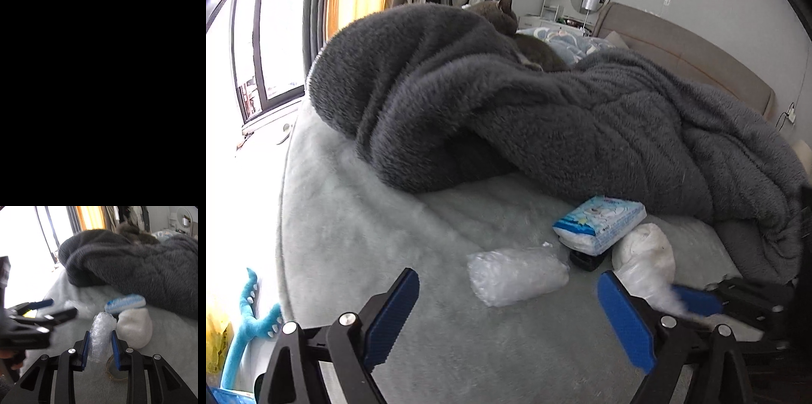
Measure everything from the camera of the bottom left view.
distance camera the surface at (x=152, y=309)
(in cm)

18.2 centimetres

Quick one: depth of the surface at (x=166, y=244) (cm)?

18.7 centimetres

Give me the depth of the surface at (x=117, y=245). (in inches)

9.2 inches

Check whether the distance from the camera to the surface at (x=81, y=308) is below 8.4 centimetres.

No

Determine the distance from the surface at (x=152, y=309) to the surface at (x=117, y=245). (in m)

0.203 metres

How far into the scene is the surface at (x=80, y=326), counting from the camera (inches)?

7.0 inches

